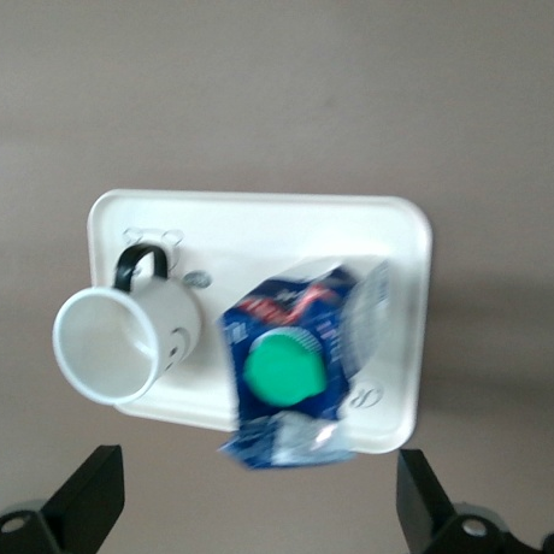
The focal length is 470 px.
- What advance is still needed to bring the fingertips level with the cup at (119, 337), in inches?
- 10.4 in.
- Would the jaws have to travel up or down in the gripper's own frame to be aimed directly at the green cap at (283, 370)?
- Up.
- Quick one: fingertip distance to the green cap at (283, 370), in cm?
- 4.8 cm.
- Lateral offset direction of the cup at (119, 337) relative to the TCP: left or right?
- Left.
